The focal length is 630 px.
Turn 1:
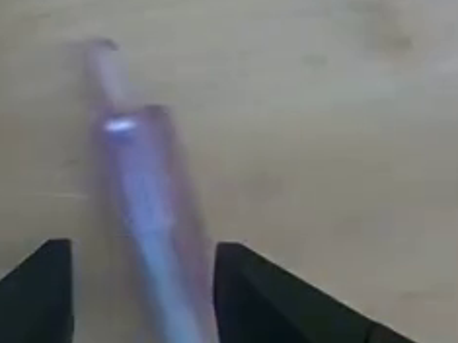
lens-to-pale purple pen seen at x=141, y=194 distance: 13 centimeters.
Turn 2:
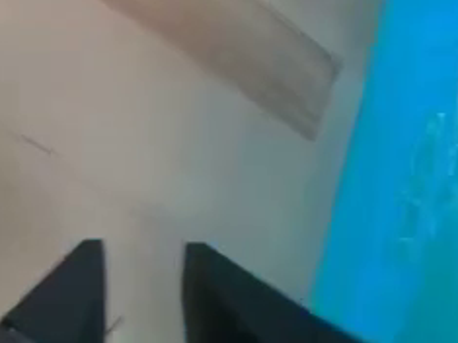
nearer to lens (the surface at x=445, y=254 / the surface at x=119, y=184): The surface at x=119, y=184.
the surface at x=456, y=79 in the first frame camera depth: 16 centimeters.
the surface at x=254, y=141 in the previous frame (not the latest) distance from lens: 14 centimeters.
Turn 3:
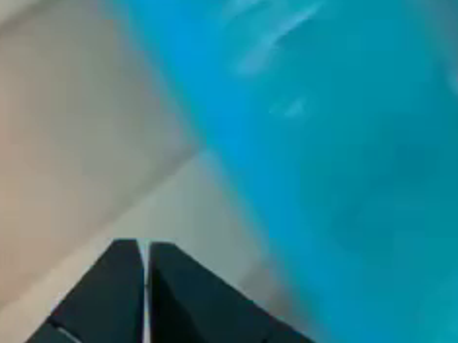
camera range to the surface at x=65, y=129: 19 centimeters.
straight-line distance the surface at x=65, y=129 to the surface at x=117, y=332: 13 centimeters.
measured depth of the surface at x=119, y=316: 7 centimeters.
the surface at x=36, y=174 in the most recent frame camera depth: 18 centimeters.
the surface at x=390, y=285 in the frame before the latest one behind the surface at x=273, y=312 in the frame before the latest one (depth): 8 centimeters.
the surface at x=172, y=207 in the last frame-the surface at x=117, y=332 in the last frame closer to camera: The surface at x=117, y=332 in the last frame.
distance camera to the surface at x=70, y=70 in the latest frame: 20 centimeters.
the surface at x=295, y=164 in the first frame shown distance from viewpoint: 15 centimeters.
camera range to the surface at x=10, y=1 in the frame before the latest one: 14 centimeters.
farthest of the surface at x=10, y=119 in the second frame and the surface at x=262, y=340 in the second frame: The surface at x=10, y=119 in the second frame.
